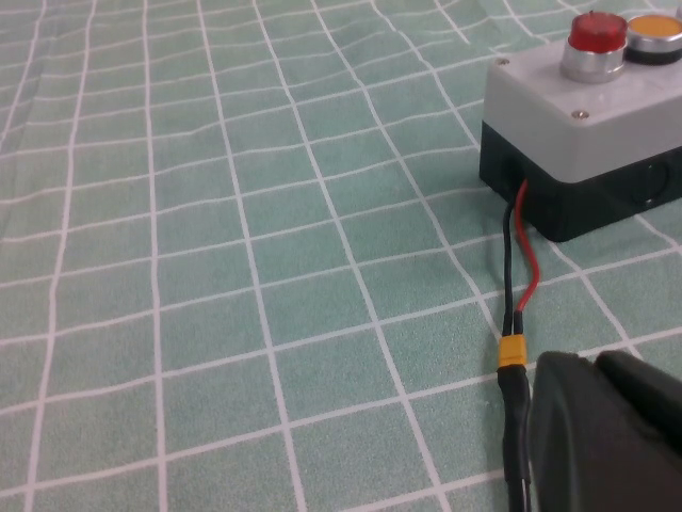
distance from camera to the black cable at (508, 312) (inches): 11.0
